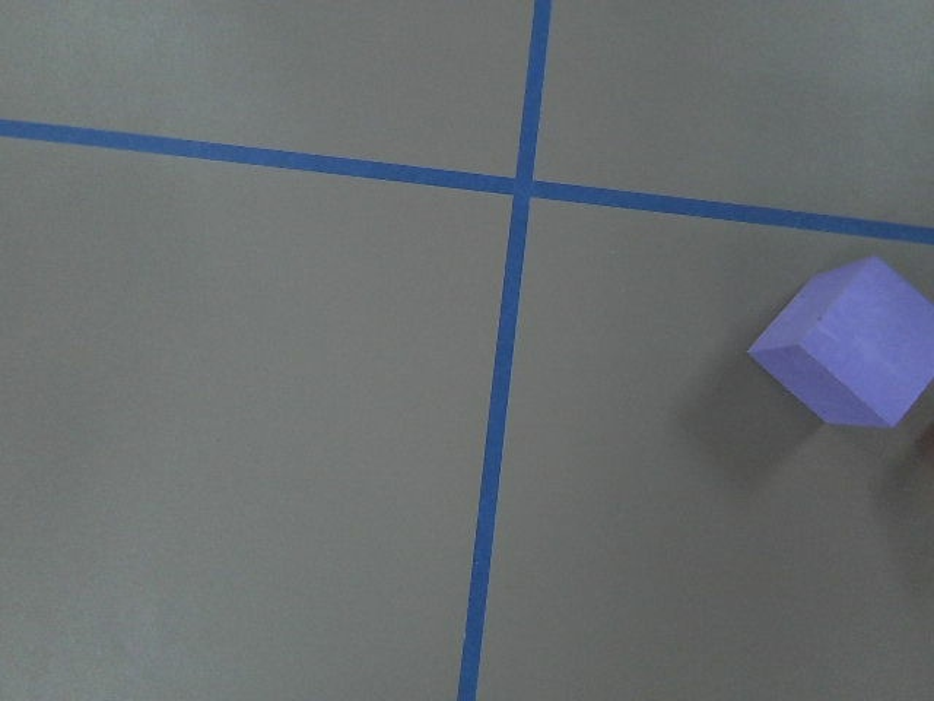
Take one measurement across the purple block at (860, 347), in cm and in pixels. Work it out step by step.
Real span ≈ 8.2 cm
Opposite edges: (796, 293), (919, 397)
Span in pixels = sqrt((919 - 796)^2 + (397 - 293)^2) = 161 px
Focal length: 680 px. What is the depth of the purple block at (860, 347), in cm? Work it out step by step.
Distance from the camera = focal length * real span / span in pixels = 680 * 8.2 / 161 = 34.6 cm
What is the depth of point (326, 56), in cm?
38.9
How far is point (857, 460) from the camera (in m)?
0.381
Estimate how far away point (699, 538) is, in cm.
37.7
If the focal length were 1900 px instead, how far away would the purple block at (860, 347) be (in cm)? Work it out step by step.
Distance from the camera = focal length * real span / span in pixels = 1900 * 8.2 / 161 = 96.8 cm
